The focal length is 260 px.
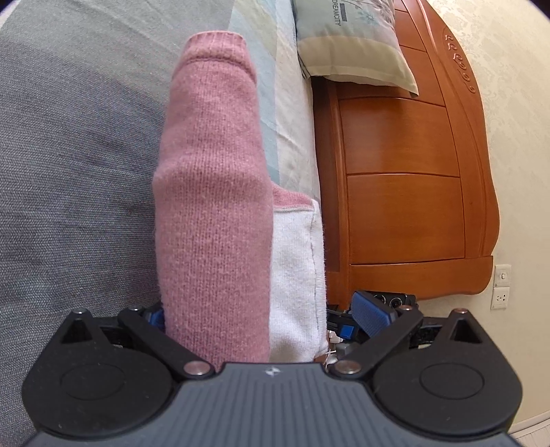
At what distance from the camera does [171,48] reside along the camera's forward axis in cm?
16.2

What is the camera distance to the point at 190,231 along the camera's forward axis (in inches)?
4.09

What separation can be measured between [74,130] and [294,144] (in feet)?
1.372

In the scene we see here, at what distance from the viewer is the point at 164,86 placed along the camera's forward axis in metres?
0.164

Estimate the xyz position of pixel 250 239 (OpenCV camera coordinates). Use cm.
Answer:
(-1.0, 0.2, 11.4)

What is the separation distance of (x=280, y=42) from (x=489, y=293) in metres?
1.154

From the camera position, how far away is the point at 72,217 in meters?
0.107

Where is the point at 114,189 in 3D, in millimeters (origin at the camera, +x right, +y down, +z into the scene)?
(-94, -26, 133)

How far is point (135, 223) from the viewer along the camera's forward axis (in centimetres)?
15.0

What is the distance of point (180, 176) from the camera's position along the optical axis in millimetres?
101

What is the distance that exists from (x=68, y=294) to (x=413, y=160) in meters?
0.844

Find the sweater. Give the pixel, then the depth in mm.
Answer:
(213, 206), 105 mm

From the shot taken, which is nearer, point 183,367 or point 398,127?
point 183,367

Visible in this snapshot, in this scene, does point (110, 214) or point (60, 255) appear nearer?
point (60, 255)

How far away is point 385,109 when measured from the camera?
27.94 inches

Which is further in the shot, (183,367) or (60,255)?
(60,255)

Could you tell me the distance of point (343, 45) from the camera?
57.0 centimetres

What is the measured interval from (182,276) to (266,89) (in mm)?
343

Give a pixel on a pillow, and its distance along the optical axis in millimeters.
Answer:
[347, 41], 559 millimeters
